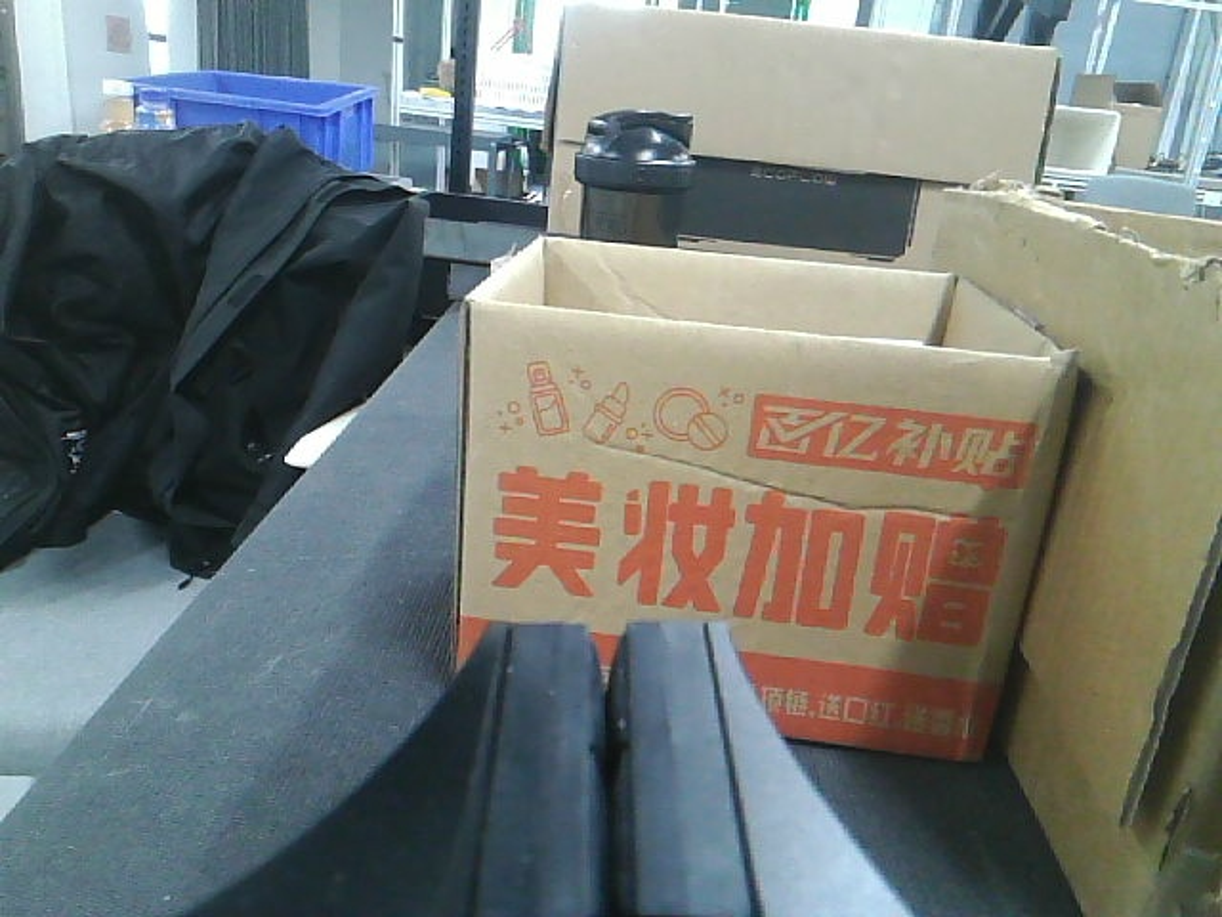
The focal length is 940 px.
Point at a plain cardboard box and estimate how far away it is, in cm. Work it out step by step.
Location: (795, 449)
Opposite edges: (465, 449), (1038, 529)
Size in the image = √((1038 − 465)² + (529 − 449)²) = 579 px
Actual size ≈ 19.3 cm
Depth = focal length × actual size ÷ size in the image = 940 × 19.3 ÷ 579 = 31.3 cm
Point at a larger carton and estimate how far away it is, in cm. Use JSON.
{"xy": [833, 132], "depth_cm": 90.0}
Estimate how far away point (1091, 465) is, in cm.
29.8
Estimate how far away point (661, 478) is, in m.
0.316
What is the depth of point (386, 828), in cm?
6.8
